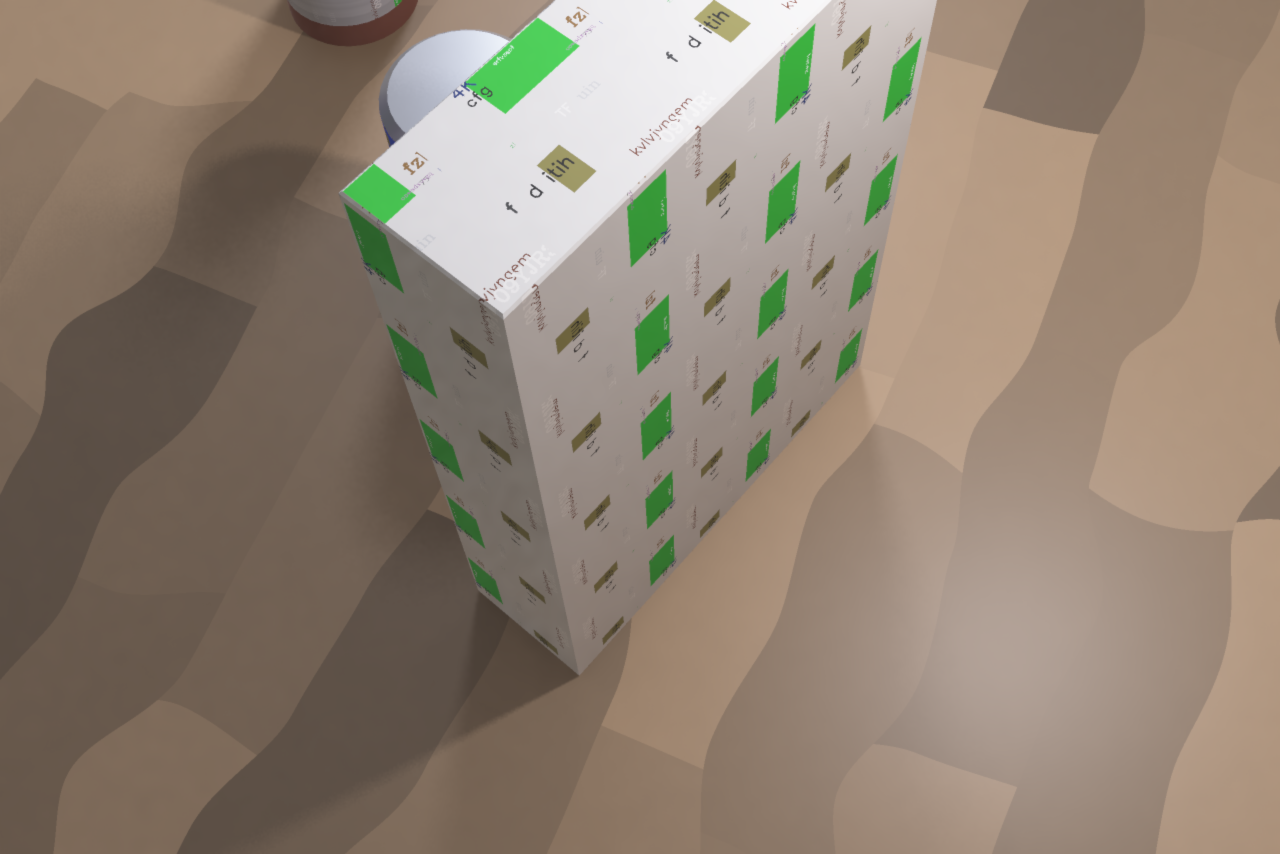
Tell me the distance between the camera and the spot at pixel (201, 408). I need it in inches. 26.7 in
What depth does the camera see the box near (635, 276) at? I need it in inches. 16.3 in
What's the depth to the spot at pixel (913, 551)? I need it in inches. 25.2 in
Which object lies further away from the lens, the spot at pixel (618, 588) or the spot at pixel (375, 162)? The spot at pixel (618, 588)
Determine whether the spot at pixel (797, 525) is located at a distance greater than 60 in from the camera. No
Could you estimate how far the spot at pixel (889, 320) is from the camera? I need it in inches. 27.1 in
